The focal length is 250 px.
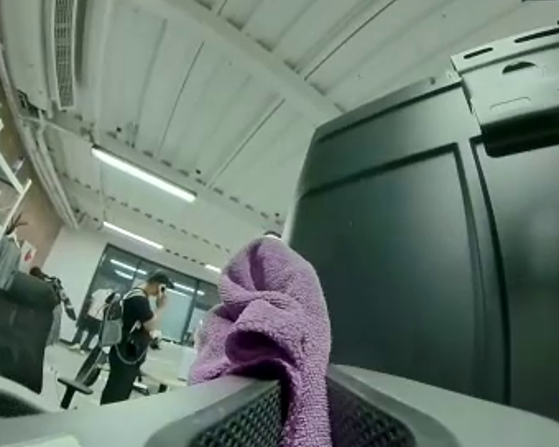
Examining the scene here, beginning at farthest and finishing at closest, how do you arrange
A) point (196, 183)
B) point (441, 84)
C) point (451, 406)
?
1. point (196, 183)
2. point (441, 84)
3. point (451, 406)

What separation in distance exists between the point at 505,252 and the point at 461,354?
0.087 metres

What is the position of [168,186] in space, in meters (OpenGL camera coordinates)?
(-1.117, 0.376, -2.433)

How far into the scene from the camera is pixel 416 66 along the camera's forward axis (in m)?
1.311

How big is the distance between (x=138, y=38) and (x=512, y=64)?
2.206m

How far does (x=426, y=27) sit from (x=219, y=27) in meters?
1.210

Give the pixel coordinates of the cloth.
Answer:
(273, 355)

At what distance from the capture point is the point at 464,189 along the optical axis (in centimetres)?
20.0

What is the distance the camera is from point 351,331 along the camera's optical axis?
0.208 metres

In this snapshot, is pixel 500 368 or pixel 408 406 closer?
pixel 408 406

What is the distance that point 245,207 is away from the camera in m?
3.253

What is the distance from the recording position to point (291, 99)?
1.585m

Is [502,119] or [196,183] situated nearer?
[502,119]

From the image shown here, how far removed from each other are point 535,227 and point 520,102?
9.7cm

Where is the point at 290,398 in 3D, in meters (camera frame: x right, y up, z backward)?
(0.003, -0.071, -0.088)

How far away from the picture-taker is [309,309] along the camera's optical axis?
10.9 centimetres

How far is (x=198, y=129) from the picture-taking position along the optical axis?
7.301ft

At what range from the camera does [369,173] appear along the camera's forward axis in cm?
30.8
